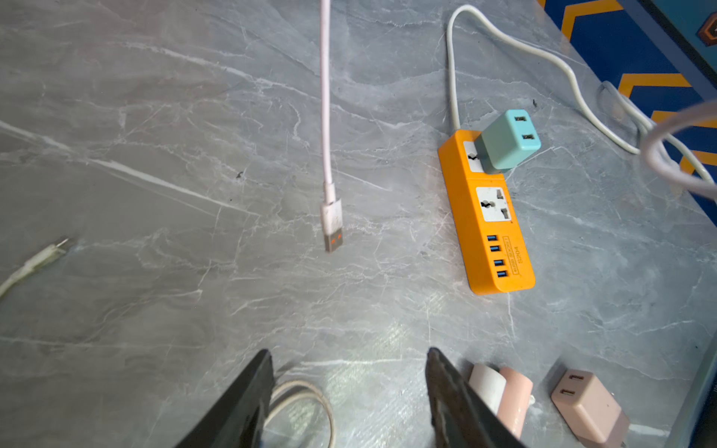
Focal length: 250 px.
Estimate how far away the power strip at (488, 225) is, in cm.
23.5
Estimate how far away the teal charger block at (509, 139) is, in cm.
21.4
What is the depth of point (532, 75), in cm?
38.9
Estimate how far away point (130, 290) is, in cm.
17.7
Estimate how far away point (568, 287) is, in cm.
28.0
